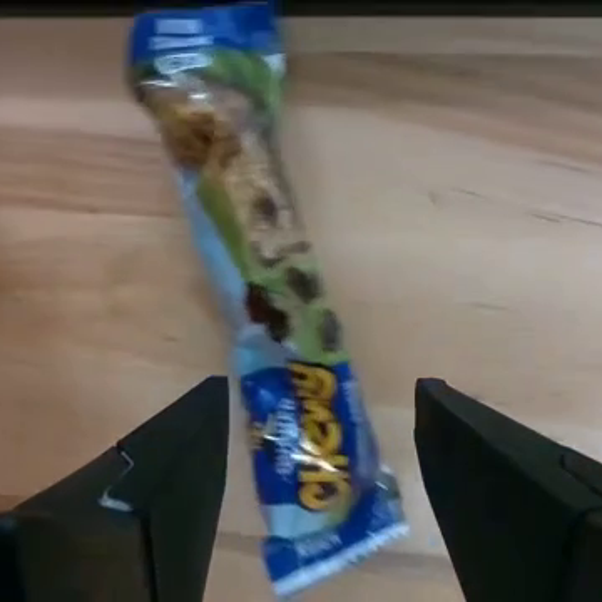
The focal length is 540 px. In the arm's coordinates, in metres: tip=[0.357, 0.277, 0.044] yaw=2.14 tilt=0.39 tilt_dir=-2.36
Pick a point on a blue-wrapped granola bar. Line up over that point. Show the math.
Blue-wrapped granola bar: pixel (206, 51)
Spot straight below the gripper: (322, 397)
Offset right in the picture ≈ -0.025 m
Offset up in the picture ≈ 0.076 m
Picture right, in the arm's axes = (cos(yaw), sin(yaw)) = (cos(2.14), sin(2.14)) = (-0.539, 0.842)
Picture up, in the arm's axes = (-sin(yaw), cos(yaw)) = (-0.842, -0.539)
Move = offset right * picture right + offset up * picture up = -0.025 * (-0.539, 0.842) + 0.076 * (-0.842, -0.539) = (-0.051, -0.062) m
Goal = tip + move = (0.357, 0.277) + (-0.051, -0.062) = (0.306, 0.215) m
Length of the move = sqrt((-0.051)^2 + (-0.062)^2) = 0.080 m
Lined up before moving (within 0.02 m)? 0.080 >= 0.02, so no
